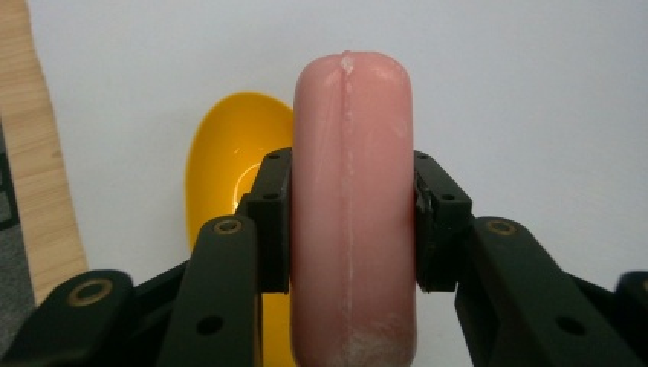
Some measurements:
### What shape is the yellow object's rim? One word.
Oval

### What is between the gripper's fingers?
A pink bar, possibly soap

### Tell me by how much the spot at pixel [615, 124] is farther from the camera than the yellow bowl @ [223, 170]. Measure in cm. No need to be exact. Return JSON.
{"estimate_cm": 6}

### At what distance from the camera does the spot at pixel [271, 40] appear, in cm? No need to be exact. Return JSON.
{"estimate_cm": 23}

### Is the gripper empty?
No, it is holding something.

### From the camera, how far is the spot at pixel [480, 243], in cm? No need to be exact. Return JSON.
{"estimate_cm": 7}

